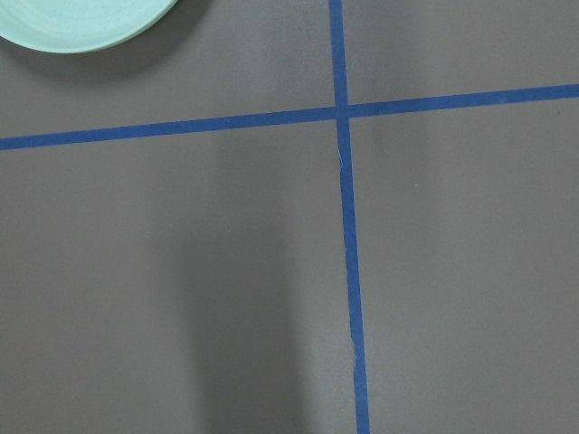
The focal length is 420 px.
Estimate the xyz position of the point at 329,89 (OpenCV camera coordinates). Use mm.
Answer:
(32, -102, 336)

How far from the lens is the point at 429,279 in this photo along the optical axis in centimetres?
33.2

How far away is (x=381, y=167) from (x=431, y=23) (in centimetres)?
12.0

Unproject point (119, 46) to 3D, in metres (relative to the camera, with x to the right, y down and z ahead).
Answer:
(-0.143, -0.142, 0.351)

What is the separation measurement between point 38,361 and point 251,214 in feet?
0.750

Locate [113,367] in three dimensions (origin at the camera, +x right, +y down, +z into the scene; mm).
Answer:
(-151, 130, 357)

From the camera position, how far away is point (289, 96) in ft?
1.112

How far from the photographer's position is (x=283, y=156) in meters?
0.340

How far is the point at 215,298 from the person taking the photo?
348 mm

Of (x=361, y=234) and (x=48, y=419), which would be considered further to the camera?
(x=48, y=419)

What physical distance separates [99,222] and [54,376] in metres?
0.141

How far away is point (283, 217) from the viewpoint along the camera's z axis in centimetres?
34.1

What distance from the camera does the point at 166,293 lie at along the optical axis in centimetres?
35.2

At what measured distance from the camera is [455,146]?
328 millimetres

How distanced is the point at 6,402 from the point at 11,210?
171 mm

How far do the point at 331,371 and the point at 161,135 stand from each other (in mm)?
241

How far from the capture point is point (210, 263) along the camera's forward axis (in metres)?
0.348

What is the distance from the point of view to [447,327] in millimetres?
331

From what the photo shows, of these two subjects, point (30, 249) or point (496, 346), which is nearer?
point (496, 346)

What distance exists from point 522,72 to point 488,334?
206 mm
